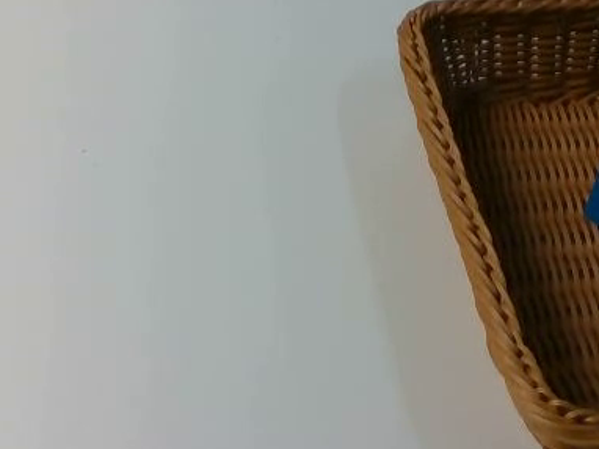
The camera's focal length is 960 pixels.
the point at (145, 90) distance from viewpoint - 604 millimetres
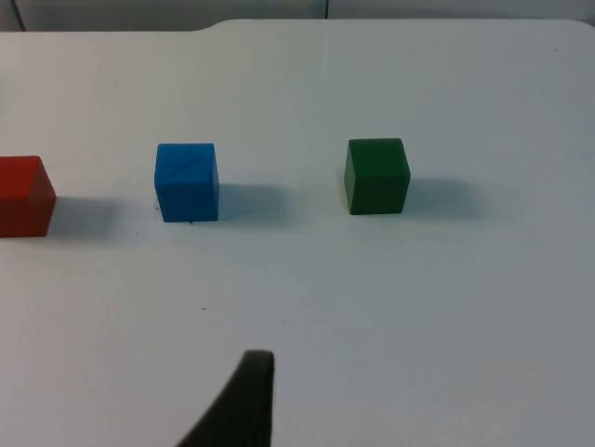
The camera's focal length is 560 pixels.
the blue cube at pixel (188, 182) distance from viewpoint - 473 millimetres
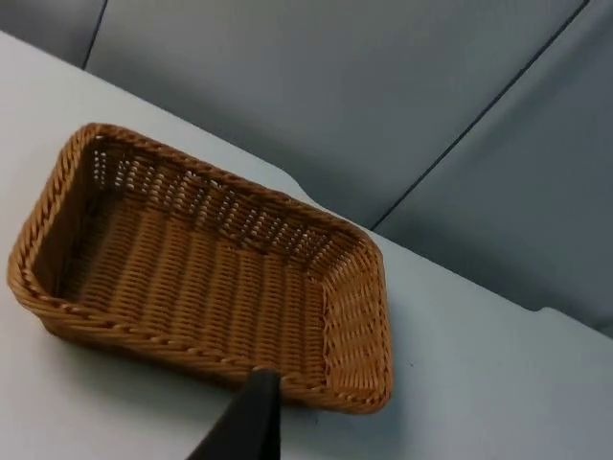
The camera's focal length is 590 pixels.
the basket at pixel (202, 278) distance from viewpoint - 522 millimetres
